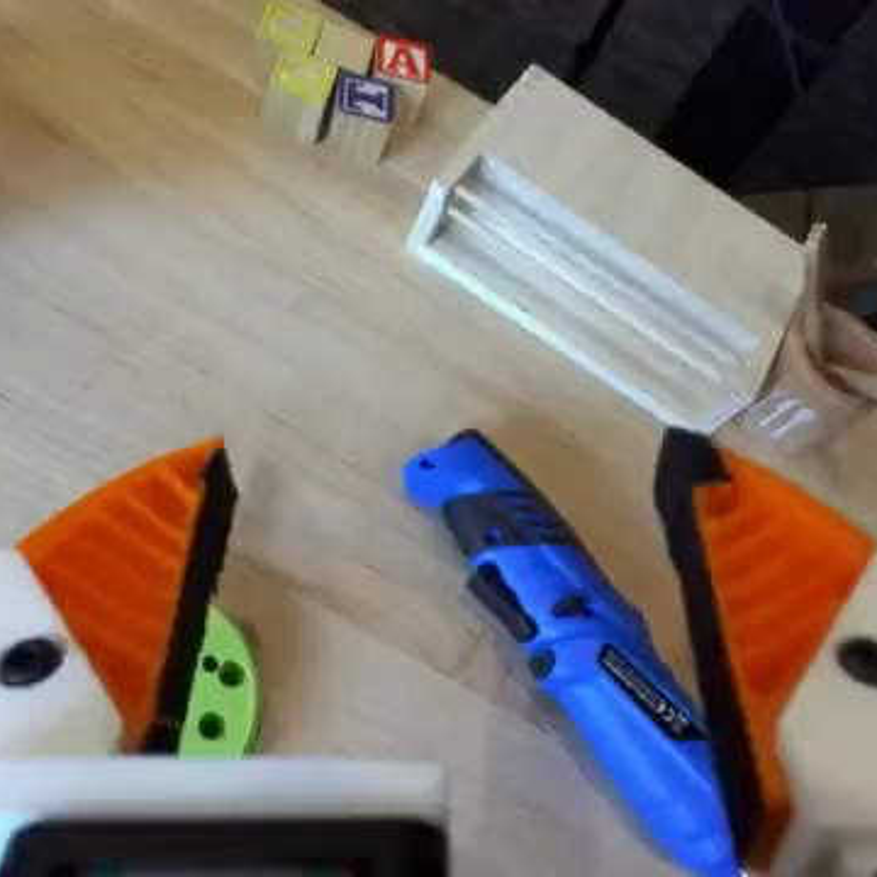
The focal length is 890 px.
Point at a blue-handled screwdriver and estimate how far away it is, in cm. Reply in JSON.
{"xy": [578, 637], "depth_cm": 34.1}
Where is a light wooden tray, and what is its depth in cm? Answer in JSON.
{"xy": [602, 257], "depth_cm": 44.5}
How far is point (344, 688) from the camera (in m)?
0.357
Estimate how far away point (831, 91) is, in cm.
225.4
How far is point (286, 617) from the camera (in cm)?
36.4
